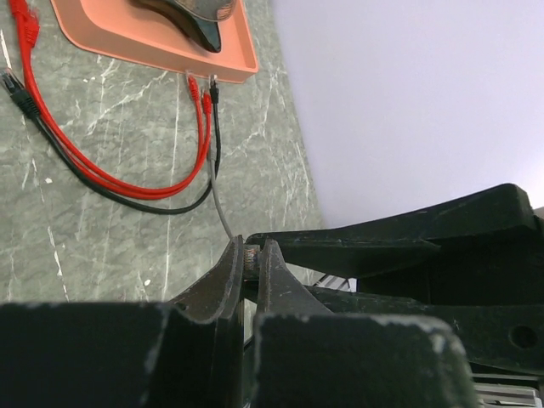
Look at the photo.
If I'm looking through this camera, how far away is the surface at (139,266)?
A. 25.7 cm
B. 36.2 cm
B
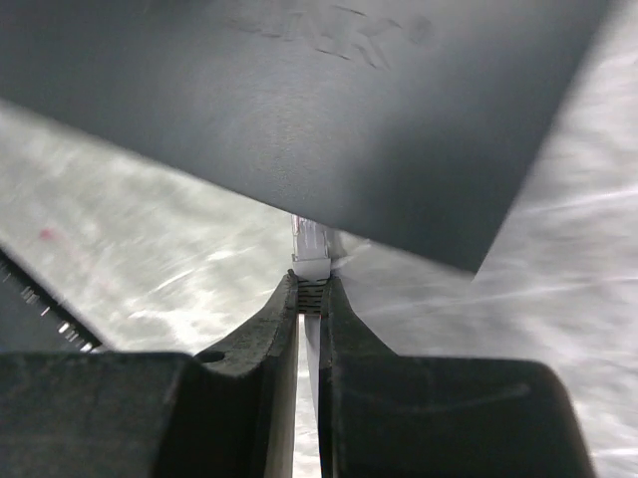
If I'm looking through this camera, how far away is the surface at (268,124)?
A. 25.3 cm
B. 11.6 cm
B
